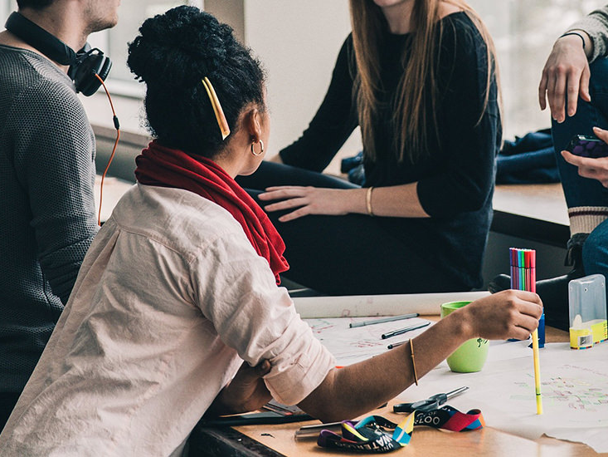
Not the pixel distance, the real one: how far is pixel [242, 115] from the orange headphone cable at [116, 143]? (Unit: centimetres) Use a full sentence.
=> The distance of pixel [242, 115] from the orange headphone cable at [116, 143] is about 51.8 cm.
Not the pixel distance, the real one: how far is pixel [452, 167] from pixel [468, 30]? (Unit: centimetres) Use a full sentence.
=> The distance of pixel [452, 167] from pixel [468, 30] is about 29.5 cm.
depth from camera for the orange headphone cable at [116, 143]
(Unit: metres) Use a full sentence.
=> The orange headphone cable at [116, 143] has a depth from the camera of 2.710 m.
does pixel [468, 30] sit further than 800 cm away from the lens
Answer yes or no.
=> no
